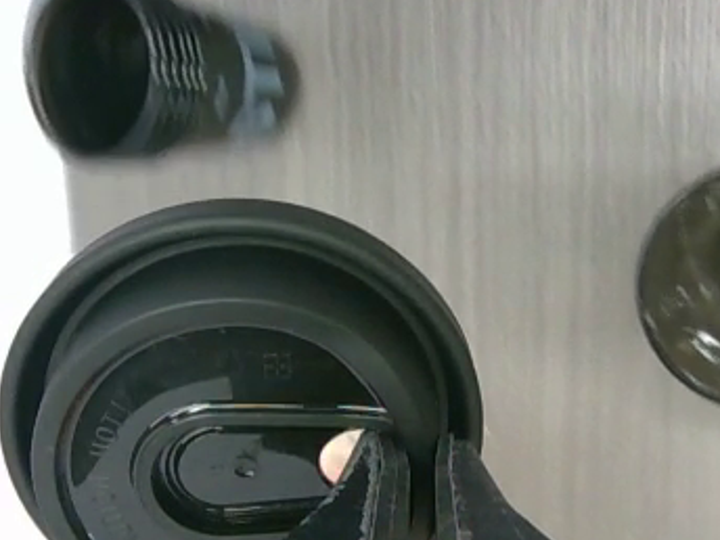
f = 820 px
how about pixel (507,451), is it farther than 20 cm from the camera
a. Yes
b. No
a
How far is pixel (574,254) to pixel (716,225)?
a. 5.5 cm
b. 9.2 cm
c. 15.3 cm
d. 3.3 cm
b
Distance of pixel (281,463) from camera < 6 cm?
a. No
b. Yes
a
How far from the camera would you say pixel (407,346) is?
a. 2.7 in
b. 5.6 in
b
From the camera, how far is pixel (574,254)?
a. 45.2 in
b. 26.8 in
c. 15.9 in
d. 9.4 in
c
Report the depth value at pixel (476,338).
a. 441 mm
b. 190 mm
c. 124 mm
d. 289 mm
a
